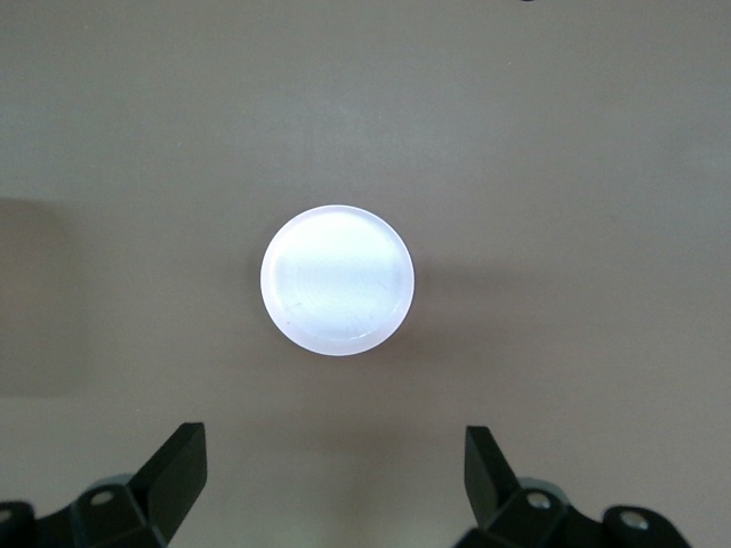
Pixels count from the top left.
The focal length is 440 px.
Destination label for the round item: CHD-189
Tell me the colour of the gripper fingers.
The gripper fingers are black.
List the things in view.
A round white object, two gripper fingers, a grey surface
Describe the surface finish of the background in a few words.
Plain and smooth, with soft shadows
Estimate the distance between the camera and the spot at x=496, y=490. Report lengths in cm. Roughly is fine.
11 cm.
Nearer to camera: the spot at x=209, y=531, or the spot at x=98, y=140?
The spot at x=98, y=140.
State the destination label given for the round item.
The destination label for the round item is CHD-189.
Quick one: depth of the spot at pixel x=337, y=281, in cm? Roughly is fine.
55 cm.
